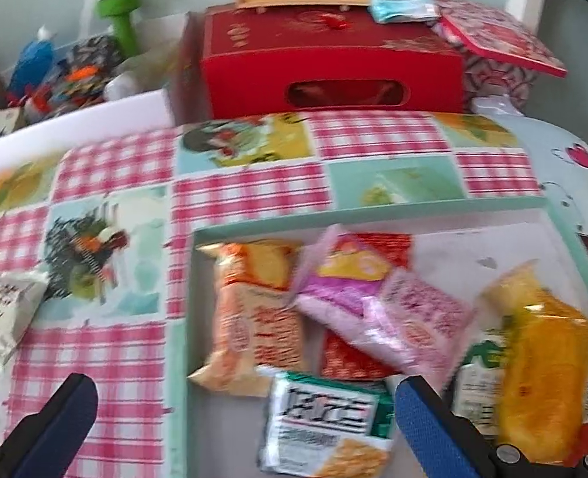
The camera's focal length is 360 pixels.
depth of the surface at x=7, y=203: 282 mm.
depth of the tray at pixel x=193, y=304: 202 mm.
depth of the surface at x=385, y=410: 149 mm.
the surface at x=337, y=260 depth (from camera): 194 mm.
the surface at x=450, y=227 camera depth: 258 mm.
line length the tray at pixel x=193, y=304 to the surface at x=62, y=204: 186 mm.
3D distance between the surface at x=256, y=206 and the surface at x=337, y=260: 103 mm.
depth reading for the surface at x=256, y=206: 276 mm.
